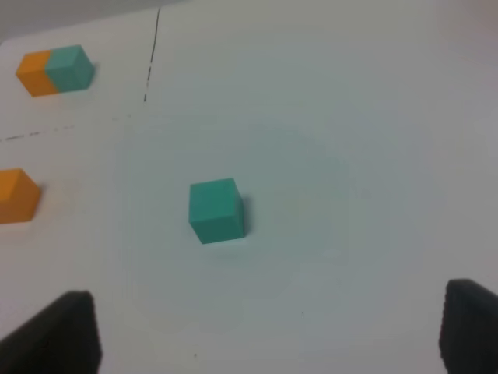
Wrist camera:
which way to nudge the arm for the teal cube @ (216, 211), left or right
left
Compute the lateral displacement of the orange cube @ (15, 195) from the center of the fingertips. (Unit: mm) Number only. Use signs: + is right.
-233
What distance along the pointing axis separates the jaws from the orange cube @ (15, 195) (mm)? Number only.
333
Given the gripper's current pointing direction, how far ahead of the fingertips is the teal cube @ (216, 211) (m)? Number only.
0.26
